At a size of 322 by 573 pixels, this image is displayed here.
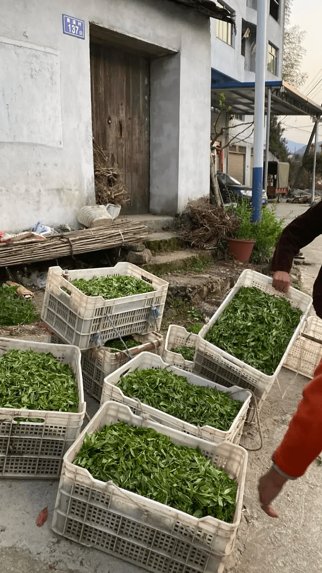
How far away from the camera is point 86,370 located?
363cm

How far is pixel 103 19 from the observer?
6.70 metres

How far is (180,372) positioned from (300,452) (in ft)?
6.08

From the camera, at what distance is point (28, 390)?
270 cm

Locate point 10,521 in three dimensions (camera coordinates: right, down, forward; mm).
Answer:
(-826, 1287, 2381)

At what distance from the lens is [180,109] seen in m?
8.30

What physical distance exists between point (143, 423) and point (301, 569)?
1123mm

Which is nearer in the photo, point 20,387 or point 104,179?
point 20,387

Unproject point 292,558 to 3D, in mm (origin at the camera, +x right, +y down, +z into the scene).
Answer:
(712, 1473, 2354)

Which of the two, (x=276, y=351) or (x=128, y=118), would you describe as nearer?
(x=276, y=351)

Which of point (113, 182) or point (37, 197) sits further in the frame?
point (113, 182)

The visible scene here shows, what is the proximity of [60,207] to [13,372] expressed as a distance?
413cm

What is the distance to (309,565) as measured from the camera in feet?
7.61

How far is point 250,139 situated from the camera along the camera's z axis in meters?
23.2

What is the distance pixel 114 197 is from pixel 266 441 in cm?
533

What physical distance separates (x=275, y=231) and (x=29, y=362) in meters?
6.24

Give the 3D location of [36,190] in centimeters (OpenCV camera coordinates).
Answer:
(-179, -138, 625)

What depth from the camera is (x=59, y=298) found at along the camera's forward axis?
355cm

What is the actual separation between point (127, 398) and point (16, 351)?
3.19 ft

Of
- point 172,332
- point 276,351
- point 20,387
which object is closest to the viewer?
point 20,387

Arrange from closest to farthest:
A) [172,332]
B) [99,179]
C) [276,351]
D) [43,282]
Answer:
[276,351] → [172,332] → [43,282] → [99,179]

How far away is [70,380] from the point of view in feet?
9.75

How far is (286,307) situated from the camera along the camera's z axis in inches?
148
